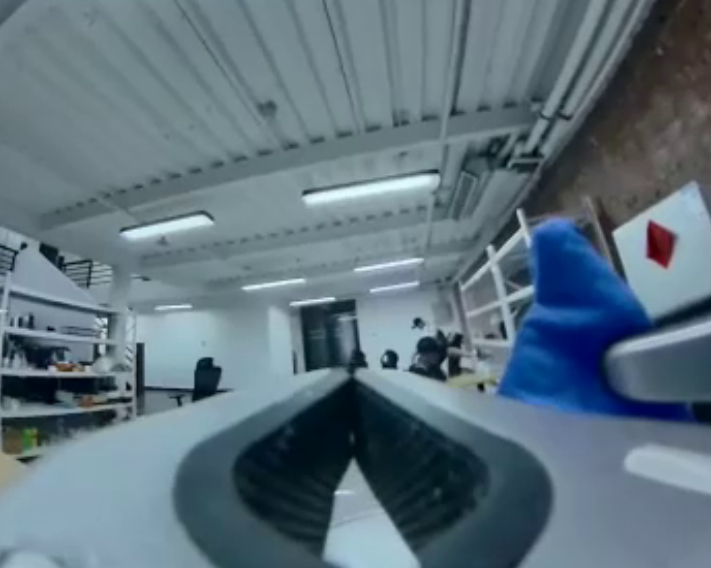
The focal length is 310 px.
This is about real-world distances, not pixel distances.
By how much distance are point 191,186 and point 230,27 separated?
1.59 metres

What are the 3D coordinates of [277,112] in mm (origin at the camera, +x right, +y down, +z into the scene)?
(-540, -1182, 1885)

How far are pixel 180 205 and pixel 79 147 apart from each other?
1.21 m

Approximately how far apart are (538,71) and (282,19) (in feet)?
5.96

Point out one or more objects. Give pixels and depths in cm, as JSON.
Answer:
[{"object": "cloth", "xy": [571, 327], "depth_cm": 13.3}]

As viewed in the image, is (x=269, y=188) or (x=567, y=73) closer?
(x=567, y=73)

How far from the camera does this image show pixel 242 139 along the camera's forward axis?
2124mm

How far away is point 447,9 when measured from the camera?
1221 millimetres

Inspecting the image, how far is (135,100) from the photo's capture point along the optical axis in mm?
1493

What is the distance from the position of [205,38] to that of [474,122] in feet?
6.47

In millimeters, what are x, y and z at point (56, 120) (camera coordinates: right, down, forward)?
(-2145, -1053, 1442)

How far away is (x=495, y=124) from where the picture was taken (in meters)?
2.08

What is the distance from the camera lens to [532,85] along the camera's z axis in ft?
6.12

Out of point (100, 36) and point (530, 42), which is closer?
point (100, 36)

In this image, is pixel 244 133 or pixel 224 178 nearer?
pixel 244 133

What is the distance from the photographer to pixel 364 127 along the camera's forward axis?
86.27 inches

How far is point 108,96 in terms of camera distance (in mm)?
1393

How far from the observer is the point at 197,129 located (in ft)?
6.24
